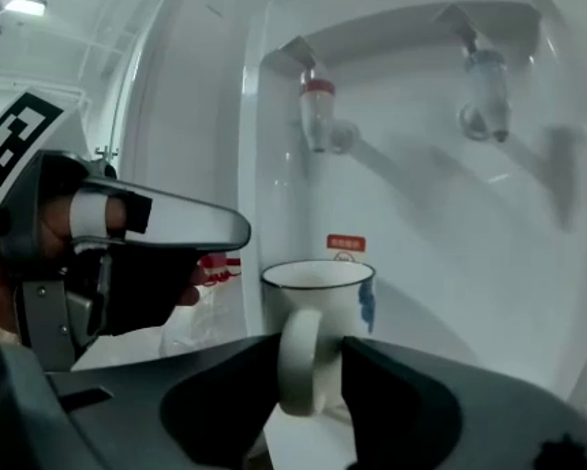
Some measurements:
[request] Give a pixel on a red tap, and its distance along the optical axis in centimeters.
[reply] 316,109, 12 centimeters
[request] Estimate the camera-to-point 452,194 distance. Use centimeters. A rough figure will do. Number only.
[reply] 12
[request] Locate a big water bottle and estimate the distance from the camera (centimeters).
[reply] not in frame
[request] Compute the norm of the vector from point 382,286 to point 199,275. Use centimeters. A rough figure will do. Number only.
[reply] 14
